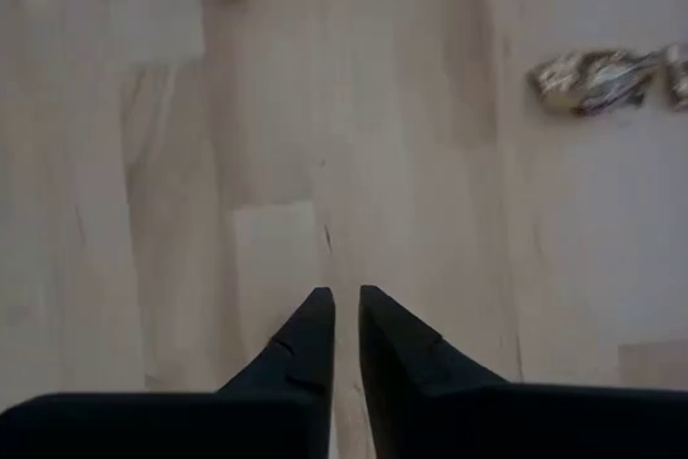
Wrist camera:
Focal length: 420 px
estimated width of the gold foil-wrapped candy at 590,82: 2.9 centimetres
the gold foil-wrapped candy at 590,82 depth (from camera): 18.5 centimetres
